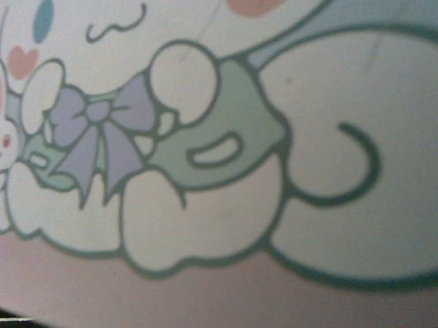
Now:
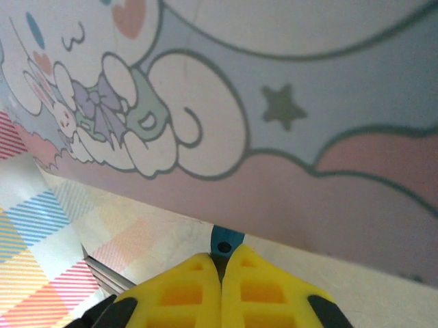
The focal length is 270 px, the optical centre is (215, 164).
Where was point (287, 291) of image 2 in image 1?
moved
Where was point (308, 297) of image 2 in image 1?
on the gripper
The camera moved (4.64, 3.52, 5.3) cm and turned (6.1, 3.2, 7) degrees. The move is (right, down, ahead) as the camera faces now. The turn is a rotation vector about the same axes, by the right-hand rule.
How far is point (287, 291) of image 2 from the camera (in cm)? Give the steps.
Match in image 1: it moved, so can't triangulate
Estimated depth ≈ 6.4 cm
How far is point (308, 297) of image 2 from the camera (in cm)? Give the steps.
Match in image 1: it moves with the camera, so can't triangulate
Estimated depth ≈ 6.1 cm
